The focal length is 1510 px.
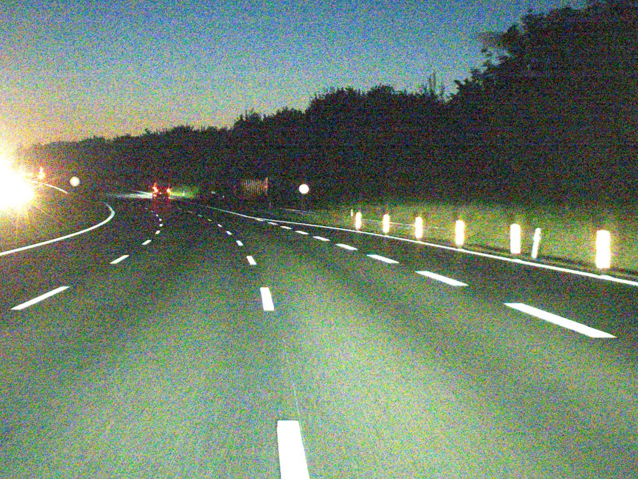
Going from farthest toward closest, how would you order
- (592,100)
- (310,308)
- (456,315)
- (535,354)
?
(592,100), (310,308), (456,315), (535,354)

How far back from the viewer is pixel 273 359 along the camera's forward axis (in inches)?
598

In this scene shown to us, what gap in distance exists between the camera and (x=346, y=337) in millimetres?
17844

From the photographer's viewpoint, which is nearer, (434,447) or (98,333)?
(434,447)

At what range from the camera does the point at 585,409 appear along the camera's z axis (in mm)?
11678

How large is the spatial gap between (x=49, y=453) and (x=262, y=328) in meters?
9.79

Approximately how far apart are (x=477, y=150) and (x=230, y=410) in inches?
2318

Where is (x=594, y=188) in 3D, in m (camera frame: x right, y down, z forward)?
(9.80, -1.81, 53.51)

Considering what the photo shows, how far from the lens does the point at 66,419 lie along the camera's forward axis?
10886mm

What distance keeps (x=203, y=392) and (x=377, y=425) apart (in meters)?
2.31

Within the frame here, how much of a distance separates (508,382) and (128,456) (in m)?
4.96

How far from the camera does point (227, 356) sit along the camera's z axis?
15.6 meters

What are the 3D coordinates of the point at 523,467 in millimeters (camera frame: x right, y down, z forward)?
(1226, 1355, 9010)

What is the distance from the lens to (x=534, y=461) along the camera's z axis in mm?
9122

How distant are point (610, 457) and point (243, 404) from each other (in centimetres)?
351

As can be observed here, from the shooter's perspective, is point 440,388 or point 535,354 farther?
point 535,354

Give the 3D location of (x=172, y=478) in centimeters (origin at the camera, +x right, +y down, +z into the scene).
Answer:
(-84, 135, 860)

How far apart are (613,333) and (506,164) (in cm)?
5023

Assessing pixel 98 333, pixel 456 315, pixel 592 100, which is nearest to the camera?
pixel 98 333

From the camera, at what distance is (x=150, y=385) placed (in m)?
13.0

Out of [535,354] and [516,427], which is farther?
[535,354]

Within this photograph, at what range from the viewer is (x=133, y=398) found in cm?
1217

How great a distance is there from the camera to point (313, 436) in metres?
10.2
